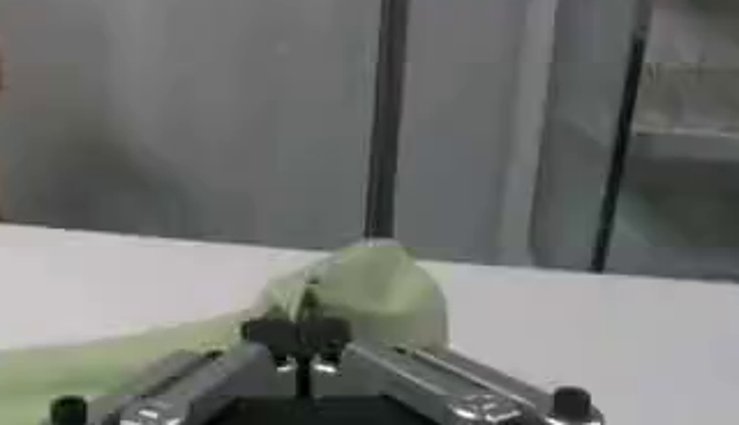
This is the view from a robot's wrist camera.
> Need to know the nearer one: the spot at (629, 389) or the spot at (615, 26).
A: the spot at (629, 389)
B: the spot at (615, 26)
A
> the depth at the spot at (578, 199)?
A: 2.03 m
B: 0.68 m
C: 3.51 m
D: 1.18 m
D
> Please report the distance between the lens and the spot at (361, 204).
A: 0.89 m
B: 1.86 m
B
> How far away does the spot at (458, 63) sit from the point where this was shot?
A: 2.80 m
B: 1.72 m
B
